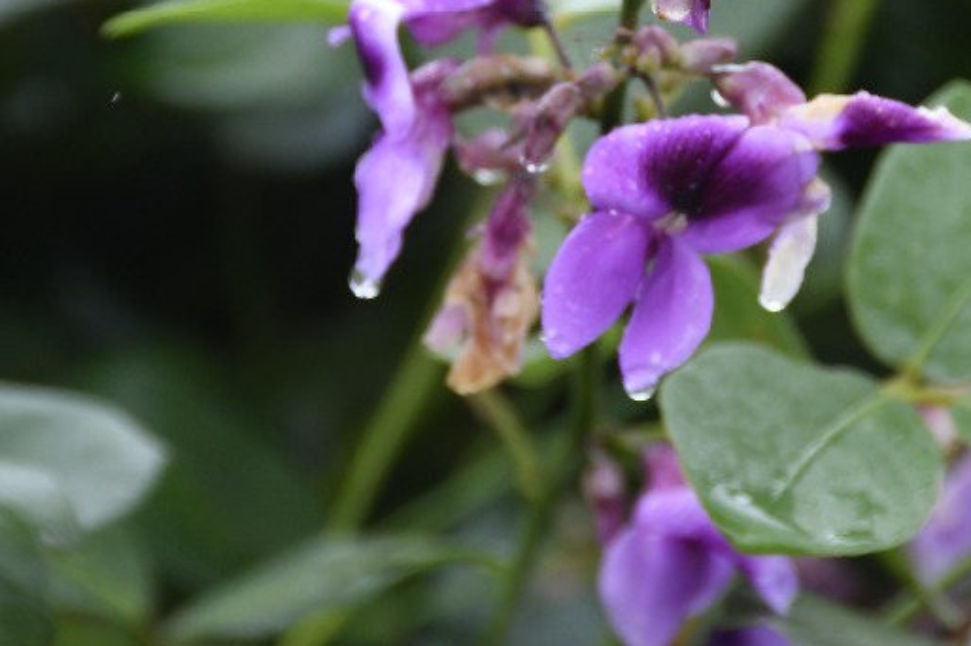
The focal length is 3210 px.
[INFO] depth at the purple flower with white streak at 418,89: 23cm.
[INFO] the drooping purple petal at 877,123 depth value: 21cm.
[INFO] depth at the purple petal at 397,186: 22cm.
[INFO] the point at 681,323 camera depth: 21cm.
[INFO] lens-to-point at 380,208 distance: 22cm.
